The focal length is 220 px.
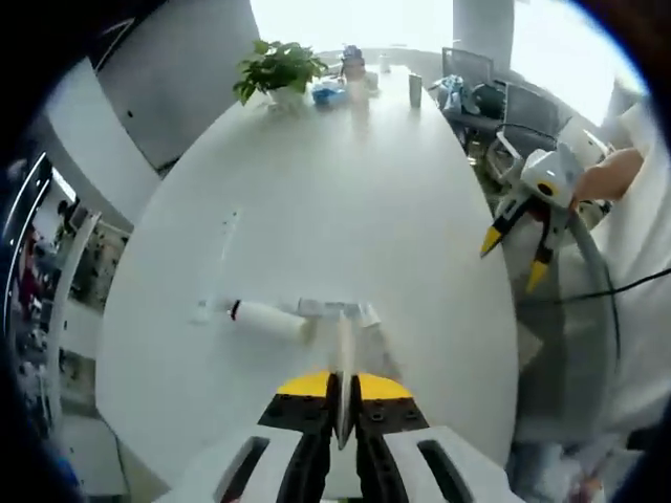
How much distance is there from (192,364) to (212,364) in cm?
5.6

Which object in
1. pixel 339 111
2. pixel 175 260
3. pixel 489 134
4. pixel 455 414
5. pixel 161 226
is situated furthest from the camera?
pixel 489 134

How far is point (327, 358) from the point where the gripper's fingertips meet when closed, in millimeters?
212

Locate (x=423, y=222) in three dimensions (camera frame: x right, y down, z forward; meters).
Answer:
(0.149, -0.097, 0.402)

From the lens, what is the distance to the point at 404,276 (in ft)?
1.184

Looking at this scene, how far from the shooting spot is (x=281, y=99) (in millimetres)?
655

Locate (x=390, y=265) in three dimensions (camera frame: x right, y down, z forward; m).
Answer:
(0.076, -0.013, 0.372)

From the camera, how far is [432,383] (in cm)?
28.2

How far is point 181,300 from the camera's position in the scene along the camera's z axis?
397mm

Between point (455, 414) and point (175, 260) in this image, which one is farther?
point (175, 260)

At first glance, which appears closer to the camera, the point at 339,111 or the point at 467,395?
the point at 467,395

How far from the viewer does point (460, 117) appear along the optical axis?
39.37 inches

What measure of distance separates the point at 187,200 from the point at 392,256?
652 mm

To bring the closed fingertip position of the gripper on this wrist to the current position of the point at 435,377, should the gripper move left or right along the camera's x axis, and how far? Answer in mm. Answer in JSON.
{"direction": "right", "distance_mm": 136}

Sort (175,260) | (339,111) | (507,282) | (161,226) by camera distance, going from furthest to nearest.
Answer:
(339,111) > (161,226) > (175,260) > (507,282)

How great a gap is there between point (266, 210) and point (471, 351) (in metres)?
0.492

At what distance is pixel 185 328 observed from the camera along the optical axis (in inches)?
14.44

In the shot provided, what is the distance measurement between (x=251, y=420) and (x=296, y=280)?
0.854 ft

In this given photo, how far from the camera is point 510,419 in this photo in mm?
227

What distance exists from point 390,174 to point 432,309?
12.60 inches

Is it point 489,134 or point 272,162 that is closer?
point 272,162

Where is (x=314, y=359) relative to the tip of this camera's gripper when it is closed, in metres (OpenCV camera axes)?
(-0.045, 0.082, 0.196)

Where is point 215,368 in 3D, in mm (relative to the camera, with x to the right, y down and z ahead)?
(-235, 173, 327)

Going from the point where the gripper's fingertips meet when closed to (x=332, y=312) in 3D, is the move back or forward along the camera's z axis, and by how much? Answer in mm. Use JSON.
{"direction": "forward", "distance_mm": 204}

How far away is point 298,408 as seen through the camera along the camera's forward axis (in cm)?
7.1

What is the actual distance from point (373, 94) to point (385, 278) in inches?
33.97

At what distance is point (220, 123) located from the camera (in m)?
0.850
